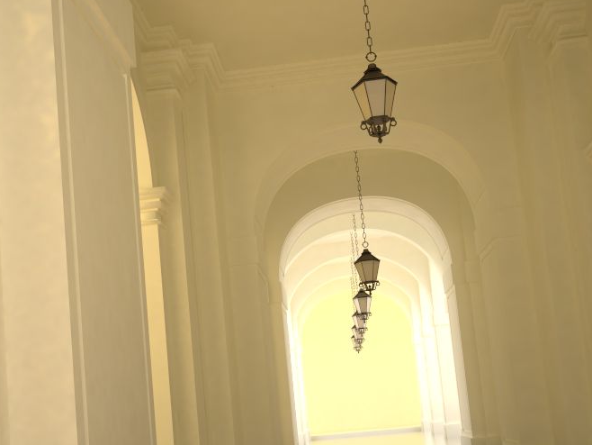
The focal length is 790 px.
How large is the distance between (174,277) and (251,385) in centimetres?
237

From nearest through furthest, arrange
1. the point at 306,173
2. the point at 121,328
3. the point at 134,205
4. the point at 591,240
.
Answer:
1. the point at 121,328
2. the point at 134,205
3. the point at 591,240
4. the point at 306,173

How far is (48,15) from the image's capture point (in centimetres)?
373

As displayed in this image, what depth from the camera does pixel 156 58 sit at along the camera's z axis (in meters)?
10.8

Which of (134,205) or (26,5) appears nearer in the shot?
(26,5)

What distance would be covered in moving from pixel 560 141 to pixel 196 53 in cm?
522

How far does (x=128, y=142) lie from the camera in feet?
16.0

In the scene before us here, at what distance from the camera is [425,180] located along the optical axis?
1684cm

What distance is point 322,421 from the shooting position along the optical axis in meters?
37.3

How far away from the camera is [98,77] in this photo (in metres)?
4.40

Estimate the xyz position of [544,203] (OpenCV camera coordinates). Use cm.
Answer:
(340, -25, 1098)

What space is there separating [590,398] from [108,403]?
8205 millimetres

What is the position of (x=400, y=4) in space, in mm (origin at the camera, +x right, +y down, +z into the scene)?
(1410, -2913, 11133)

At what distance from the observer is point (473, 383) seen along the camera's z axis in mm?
15816

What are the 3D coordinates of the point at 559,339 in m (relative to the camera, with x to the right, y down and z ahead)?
(3.53, 1.57, 10.55)

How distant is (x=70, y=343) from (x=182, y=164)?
7733mm

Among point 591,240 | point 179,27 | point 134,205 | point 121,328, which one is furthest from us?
point 179,27

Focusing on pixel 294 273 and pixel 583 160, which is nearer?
pixel 583 160

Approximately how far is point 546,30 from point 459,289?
21.6ft

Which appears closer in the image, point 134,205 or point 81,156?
point 81,156

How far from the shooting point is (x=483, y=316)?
16.0 metres

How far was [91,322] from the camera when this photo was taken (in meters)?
3.69

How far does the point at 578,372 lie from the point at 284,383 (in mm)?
7026
